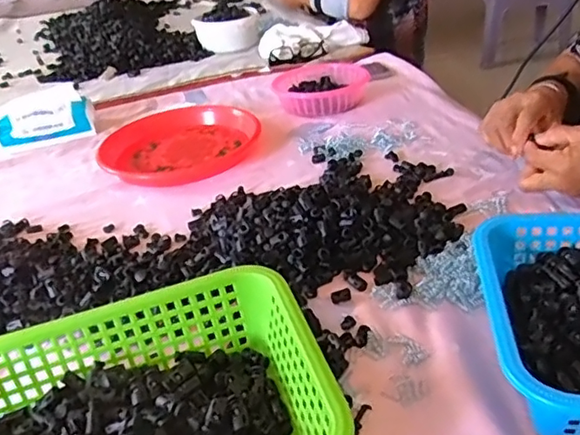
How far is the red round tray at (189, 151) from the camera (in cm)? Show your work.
Opposite edges: (96, 161), (261, 129)
Actual size ≈ 27.4 cm
Size in pixels = √((261 - 96)² + (161 - 129)²) = 168 px
Focal length ≈ 560 px
Distance from the camera = focal length · actual size / size in pixels = 560 · 27.4 / 168 = 91.3 cm
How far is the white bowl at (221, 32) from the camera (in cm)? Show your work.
Opposite edges: (191, 24), (258, 24)
Actual size ≈ 17.1 cm
Size in pixels = 258 - 191 = 67 px
Distance from the camera = focal length · actual size / size in pixels = 560 · 17.1 / 67 = 142.9 cm
